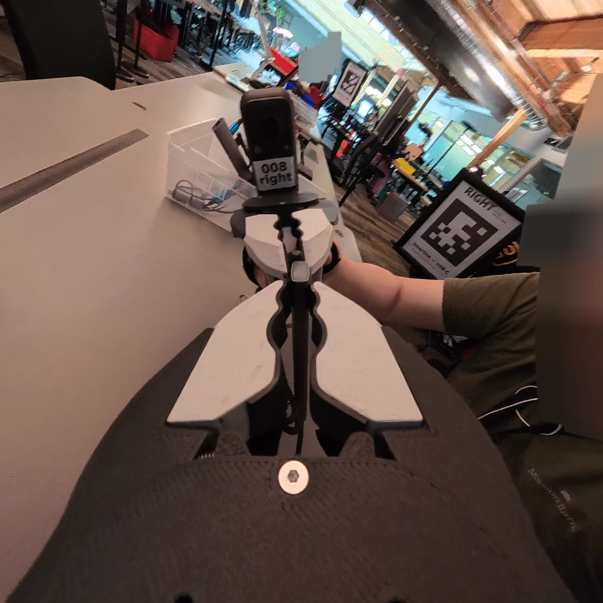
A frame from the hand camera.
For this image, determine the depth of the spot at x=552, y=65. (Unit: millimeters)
Maybe 4414 mm.
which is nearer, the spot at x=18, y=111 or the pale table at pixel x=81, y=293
Going with the pale table at pixel x=81, y=293.
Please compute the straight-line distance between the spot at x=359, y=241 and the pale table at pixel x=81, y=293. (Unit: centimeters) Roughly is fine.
Straight line: 289 cm.
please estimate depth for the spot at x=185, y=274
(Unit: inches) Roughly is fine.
Around 14 in.
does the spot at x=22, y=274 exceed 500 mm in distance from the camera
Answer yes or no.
no
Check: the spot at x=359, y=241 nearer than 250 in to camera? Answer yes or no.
yes
